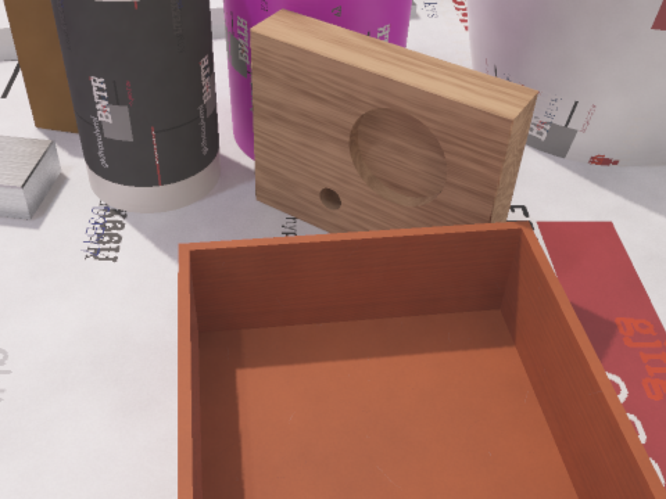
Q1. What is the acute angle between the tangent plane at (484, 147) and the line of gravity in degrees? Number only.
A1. 0

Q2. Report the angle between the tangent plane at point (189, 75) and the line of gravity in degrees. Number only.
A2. 0

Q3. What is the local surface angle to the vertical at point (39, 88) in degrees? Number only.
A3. 0

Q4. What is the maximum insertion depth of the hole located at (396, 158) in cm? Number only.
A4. 0.7

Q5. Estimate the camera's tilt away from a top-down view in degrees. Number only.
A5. 48

